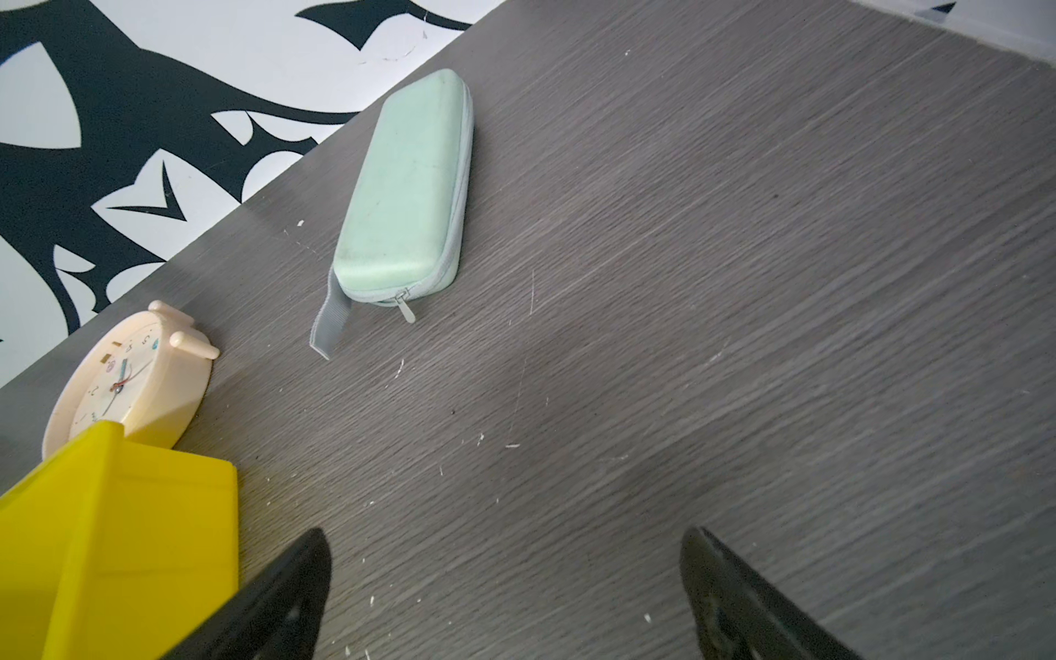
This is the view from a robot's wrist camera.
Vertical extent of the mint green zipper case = 4.5 cm
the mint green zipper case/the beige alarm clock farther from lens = the beige alarm clock
